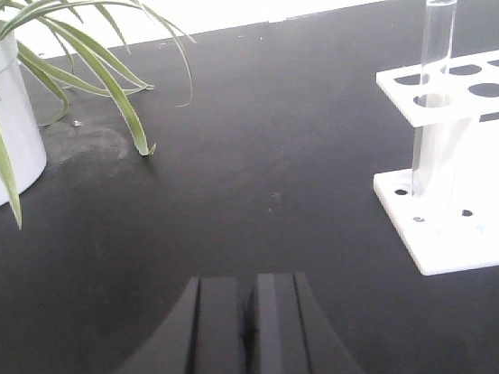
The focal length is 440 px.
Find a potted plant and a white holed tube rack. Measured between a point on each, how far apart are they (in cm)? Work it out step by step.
Potted plant: pixel (6, 155), depth ≈ 25.3 cm
White holed tube rack: pixel (464, 210), depth ≈ 29.8 cm
Difference in the image plane ≈ 28.3 cm
Depth difference = 29.8 − 25.3 = 4.5 cm
Total distance = √(difference in the image plane² + depth difference²) = √(28.3² + 4.5²) = 28.7 cm
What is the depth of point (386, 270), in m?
0.285
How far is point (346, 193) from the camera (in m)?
0.353
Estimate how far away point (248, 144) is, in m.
0.438
